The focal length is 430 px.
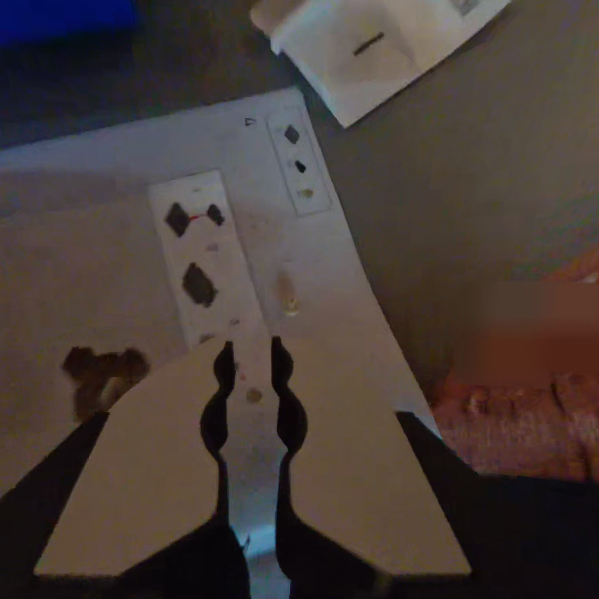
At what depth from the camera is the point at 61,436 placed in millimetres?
150

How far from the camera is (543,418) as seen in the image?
10.8 cm

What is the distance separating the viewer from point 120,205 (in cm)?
19.1

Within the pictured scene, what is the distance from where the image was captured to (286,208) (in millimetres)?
201

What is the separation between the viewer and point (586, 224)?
0.219 metres

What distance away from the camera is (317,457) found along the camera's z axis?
7.9 cm

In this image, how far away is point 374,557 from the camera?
6.0 centimetres

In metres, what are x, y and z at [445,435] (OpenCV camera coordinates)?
(0.052, 0.052, 0.155)

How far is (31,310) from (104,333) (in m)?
0.032

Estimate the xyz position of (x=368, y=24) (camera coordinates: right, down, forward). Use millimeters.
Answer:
(30, -124, 234)

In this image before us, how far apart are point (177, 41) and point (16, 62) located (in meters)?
0.075

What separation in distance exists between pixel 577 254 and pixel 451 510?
18.0 cm

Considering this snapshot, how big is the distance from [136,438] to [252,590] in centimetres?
10.1

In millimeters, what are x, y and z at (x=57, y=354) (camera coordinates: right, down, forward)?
(-99, 24, 162)

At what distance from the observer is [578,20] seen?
0.864 ft

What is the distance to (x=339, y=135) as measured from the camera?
21.9 centimetres

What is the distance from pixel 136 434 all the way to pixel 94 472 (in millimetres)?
12
